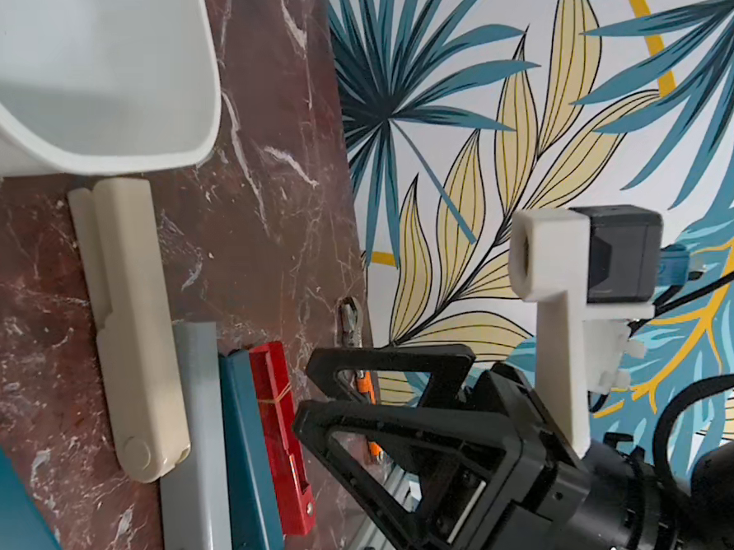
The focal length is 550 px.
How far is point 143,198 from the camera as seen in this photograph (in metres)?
0.267

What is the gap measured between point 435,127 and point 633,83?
0.227 m

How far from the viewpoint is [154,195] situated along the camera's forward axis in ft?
1.101

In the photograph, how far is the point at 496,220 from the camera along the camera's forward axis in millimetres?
762

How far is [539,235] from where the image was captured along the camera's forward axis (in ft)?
0.705

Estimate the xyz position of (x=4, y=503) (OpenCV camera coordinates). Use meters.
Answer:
(-0.127, 0.074, 0.172)

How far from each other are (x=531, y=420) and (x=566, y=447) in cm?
1.6

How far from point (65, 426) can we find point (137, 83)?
17.6 centimetres

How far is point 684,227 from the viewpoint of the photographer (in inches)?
27.84

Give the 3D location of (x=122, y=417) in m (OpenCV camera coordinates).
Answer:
(-0.124, 0.067, 0.260)

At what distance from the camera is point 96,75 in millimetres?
296

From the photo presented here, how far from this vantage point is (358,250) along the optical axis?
2.420 feet

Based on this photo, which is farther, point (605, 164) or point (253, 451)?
point (605, 164)

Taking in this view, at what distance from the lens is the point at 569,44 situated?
2.399 feet

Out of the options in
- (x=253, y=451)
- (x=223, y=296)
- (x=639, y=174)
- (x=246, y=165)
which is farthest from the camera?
(x=639, y=174)

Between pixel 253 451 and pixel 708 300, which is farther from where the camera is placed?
pixel 708 300

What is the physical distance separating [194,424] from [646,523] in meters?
0.215

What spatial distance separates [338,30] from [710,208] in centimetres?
50.7

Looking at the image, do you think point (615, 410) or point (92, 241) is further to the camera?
point (615, 410)

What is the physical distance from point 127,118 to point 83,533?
203 mm

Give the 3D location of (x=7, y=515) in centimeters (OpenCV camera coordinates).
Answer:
(-12.6, 7.9, 17.2)

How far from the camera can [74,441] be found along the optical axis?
24.4 cm

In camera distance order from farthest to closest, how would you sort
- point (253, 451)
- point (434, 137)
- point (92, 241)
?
point (434, 137), point (253, 451), point (92, 241)
